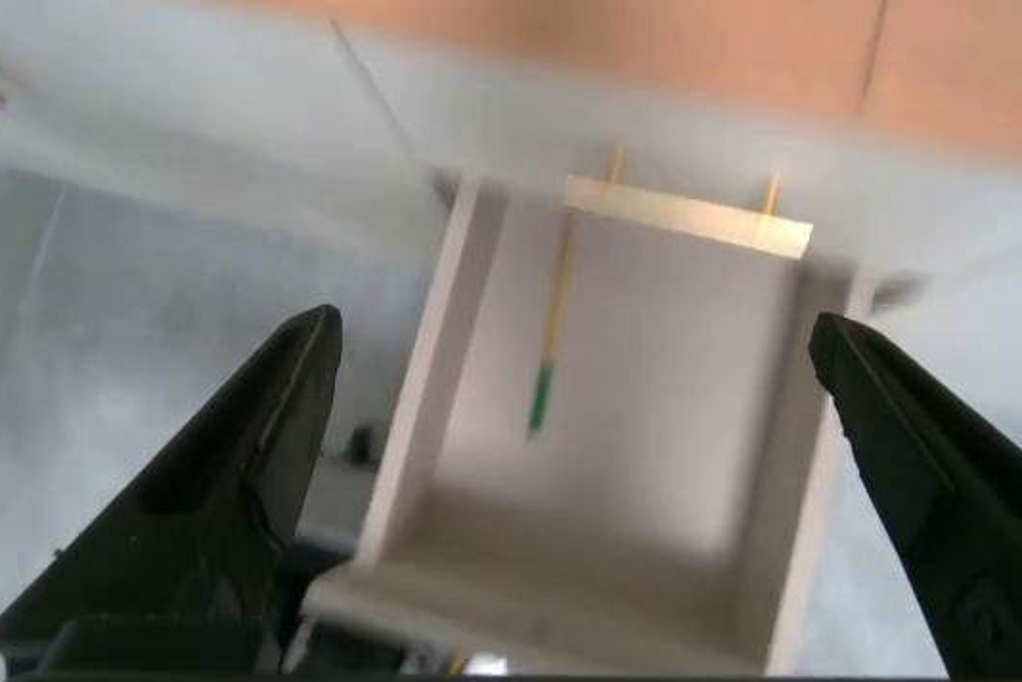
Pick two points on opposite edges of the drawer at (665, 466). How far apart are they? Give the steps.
Physical span ≈ 35.7 cm
Edge pixels: (401, 399), (823, 507)
Span in pixels = sqrt((823 - 401)^2 + (507 - 399)^2) = 436 px
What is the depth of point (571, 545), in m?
0.630
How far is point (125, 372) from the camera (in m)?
1.052
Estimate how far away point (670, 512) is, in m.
0.625
